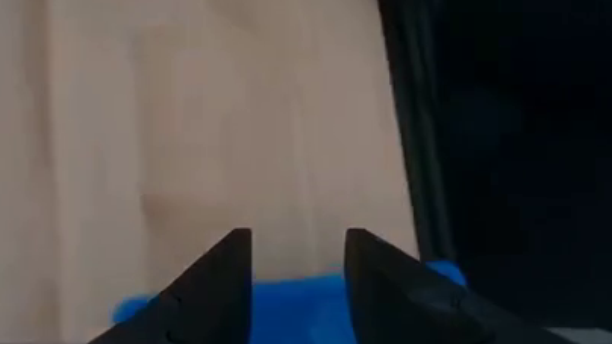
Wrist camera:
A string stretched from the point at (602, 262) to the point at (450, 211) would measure 11.6 centimetres.
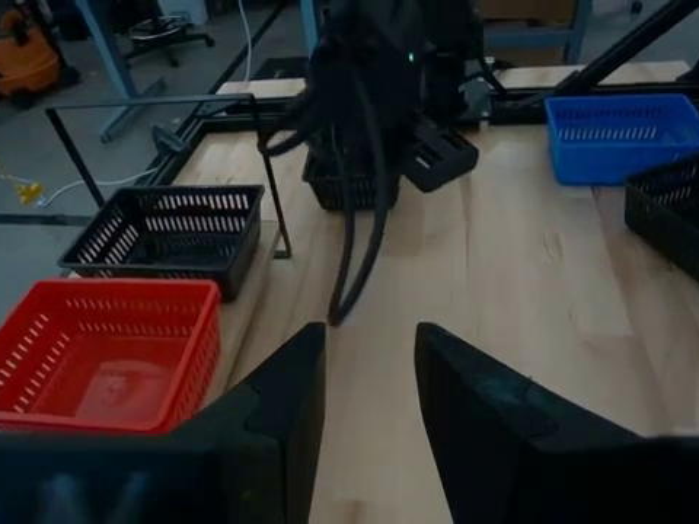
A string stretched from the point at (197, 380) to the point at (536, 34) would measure 221.0 centimetres.
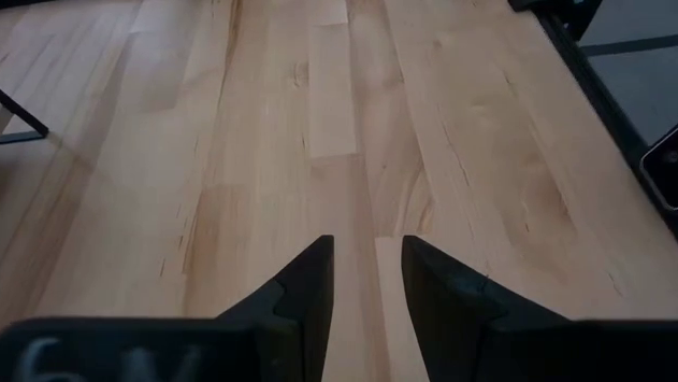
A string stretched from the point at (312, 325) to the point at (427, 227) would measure 20.1 centimetres.
